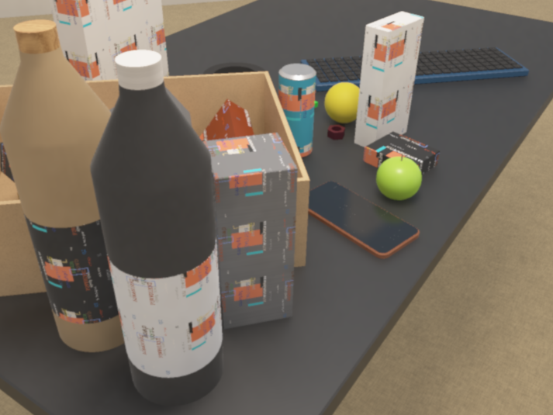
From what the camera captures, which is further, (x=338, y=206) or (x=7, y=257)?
(x=338, y=206)

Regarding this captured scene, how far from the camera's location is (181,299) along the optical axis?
462 mm

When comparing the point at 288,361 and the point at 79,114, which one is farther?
the point at 288,361

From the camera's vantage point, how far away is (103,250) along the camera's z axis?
52.2 cm

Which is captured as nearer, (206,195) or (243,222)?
(206,195)

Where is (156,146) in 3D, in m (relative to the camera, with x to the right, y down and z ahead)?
(-0.081, -0.041, 0.397)

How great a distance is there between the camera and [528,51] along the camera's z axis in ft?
4.207

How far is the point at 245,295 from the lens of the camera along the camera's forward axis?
23.23 inches

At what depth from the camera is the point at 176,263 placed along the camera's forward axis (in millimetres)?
440

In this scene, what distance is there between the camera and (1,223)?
59.4 cm

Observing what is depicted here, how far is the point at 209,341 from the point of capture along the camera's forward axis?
51.2 cm

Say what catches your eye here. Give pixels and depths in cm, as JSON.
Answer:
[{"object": "box", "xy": [254, 227], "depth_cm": 54.4}, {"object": "can", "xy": [298, 103], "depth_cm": 83.8}, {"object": "phone", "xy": [360, 219], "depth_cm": 75.5}, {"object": "bottle", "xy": [60, 185], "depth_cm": 47.1}]

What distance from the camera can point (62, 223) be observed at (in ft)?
1.613

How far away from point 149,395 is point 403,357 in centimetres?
94.0

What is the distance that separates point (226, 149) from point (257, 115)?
36.4 centimetres

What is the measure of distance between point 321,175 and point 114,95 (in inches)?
12.58

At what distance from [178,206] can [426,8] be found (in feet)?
4.300

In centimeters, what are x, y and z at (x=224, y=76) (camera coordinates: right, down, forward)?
(-7.5, -19.0, 85.3)
